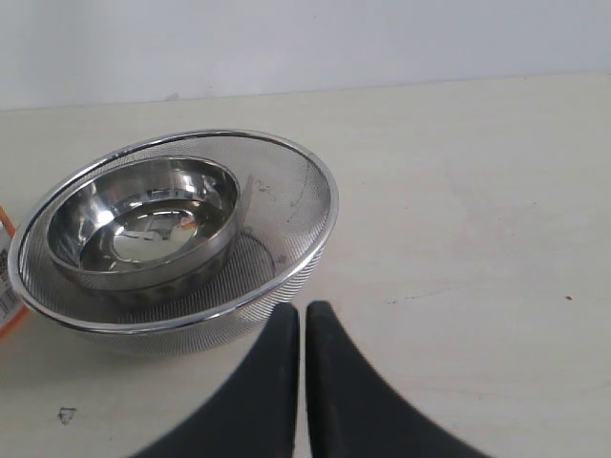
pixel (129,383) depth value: 29.3 centimetres
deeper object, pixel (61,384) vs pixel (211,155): pixel (211,155)
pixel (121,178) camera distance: 35.6 centimetres
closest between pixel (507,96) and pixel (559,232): pixel (559,232)
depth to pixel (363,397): 7.5 centimetres
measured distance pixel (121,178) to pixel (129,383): 14.8 centimetres
